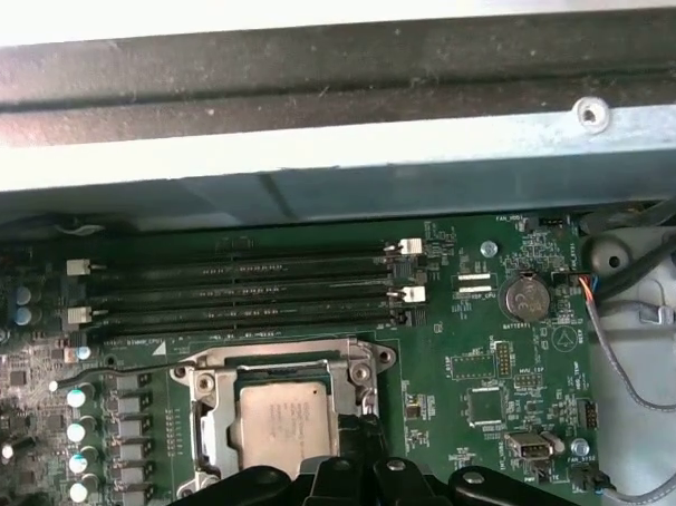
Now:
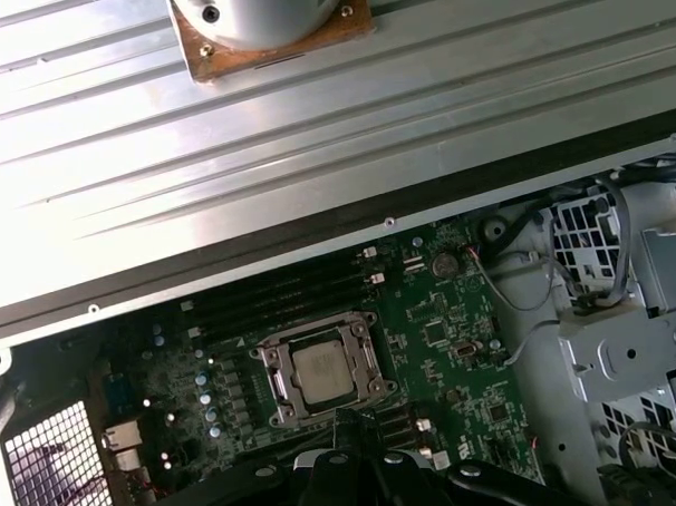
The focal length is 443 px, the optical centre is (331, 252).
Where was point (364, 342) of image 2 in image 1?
[365, 397]
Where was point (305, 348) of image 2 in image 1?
[263, 384]
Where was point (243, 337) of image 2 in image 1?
[167, 341]
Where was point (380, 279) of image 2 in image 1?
[419, 296]
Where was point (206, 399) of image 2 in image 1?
[78, 433]
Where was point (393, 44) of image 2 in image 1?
out of view
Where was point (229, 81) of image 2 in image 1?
out of view
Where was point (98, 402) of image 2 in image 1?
out of view
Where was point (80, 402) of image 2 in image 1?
out of view
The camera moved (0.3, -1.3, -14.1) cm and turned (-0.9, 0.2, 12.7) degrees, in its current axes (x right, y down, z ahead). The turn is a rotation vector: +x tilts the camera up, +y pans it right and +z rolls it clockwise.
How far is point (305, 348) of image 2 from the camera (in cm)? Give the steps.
In image 1: (263, 384)
Lens distortion: small
Corrected for the turn = (263, 384) rotated by (0.9, -0.2, -12.7) degrees = (292, 388)
Parallax in y = 388 - 348 = 40 px
Pixels from centre = 388 - 252 = 136 px
Depth = (focal length × move down - pixels from centre × move ahead) / parallax = (443 × (-1.3) - 136 × (-14.1)) / 40 = (-575.9 - (-1917.6)) / 40 = 1341.7 / 40 = 33.5 cm
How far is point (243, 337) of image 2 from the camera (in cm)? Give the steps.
In image 1: (167, 341)
Lens distortion: small
Corrected for the turn = (167, 341) rotated by (0.9, -0.2, -12.7) degrees = (189, 368)
Parallax in x = 189 - 243 = -54 px
Pixels from centre = 189 - 331 = -142 px
Depth = (focal length × move right - pixels from centre × move ahead) / parallax = (443 × 0.3 - (-142) × (-14.1)) / (-54) = (132.9 - 2002.2) / (-54) = -1869.3 / (-54) = 34.6 cm
